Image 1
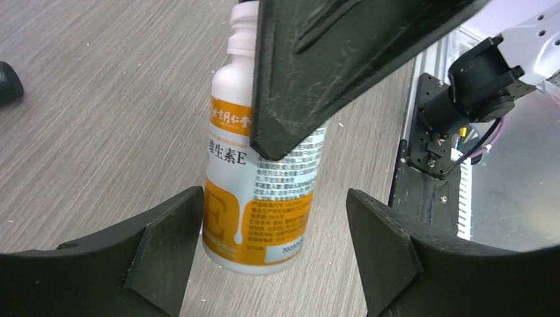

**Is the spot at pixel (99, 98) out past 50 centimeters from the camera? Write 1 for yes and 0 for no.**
0

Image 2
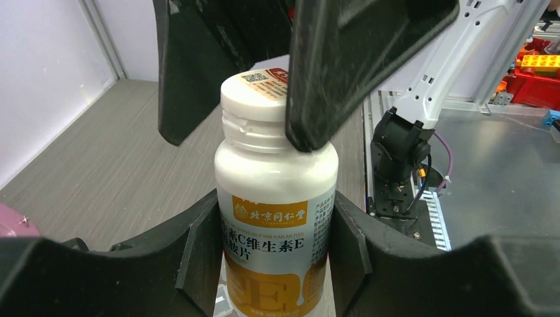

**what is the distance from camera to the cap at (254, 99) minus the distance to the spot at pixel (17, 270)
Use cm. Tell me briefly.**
Roughly 5.4 centimeters farther from the camera.

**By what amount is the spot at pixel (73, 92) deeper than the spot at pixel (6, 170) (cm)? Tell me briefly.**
13.8 centimeters farther.

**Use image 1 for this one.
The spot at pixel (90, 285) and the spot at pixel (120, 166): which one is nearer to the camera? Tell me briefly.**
Should be the spot at pixel (90, 285).

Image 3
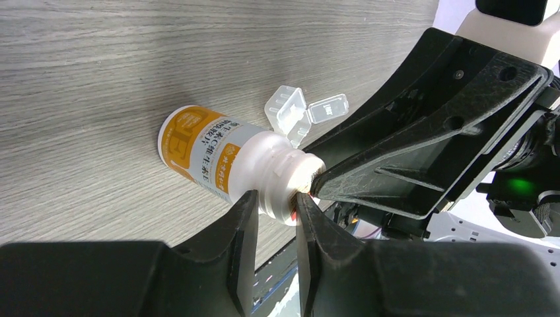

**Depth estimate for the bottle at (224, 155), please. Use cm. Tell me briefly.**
Somewhere near 15.7 centimeters.

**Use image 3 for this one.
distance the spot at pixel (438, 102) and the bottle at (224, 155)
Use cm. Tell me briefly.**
Around 13.7 centimeters.

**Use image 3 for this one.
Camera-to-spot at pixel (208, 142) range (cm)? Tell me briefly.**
Depth: 16.6 centimeters.

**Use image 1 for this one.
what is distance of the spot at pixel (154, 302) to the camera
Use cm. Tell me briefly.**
Depth: 9.0 centimeters.

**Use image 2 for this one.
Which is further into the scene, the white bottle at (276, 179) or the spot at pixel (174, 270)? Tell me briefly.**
The white bottle at (276, 179) is more distant.

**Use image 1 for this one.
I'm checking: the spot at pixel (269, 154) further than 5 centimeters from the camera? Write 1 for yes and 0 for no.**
1

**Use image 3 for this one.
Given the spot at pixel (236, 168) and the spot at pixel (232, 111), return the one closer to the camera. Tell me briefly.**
The spot at pixel (236, 168) is the nearer one.

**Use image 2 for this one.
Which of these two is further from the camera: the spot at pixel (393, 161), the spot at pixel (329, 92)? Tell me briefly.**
Farther: the spot at pixel (393, 161)

